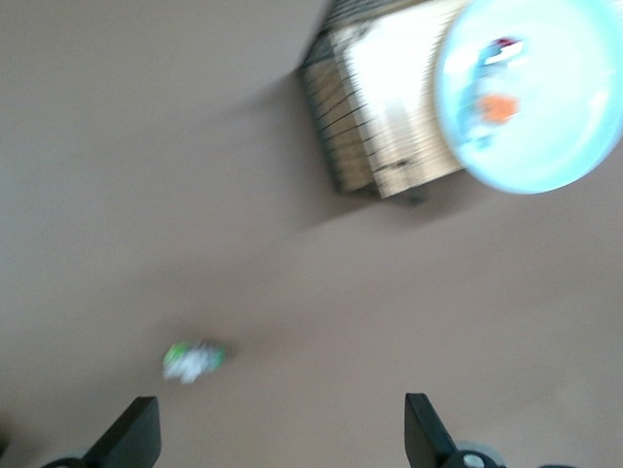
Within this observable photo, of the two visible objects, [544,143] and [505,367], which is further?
[505,367]

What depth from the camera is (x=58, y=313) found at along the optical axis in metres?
0.498

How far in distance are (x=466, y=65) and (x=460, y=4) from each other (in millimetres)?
53

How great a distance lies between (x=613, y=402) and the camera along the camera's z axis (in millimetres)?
659

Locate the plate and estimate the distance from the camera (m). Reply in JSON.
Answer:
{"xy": [554, 135], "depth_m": 0.412}

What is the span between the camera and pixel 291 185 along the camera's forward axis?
523 mm

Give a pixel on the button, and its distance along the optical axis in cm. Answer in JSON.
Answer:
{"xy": [497, 86], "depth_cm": 39.0}

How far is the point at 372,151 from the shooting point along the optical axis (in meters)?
0.404

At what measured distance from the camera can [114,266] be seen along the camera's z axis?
50.1cm

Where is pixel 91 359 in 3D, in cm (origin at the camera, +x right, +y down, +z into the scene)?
(-27.6, 15.8, 51.3)

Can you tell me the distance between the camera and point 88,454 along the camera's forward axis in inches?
4.43

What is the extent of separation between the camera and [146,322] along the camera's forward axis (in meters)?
0.518

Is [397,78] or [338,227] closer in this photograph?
[397,78]

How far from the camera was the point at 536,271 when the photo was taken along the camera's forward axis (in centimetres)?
60.0

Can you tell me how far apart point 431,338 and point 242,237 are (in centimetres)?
30.2

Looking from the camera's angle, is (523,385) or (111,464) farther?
(523,385)

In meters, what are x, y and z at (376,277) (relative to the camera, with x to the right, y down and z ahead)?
(0.087, 0.058, 0.560)

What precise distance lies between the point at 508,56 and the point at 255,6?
0.929 feet

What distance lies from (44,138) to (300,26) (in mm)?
319
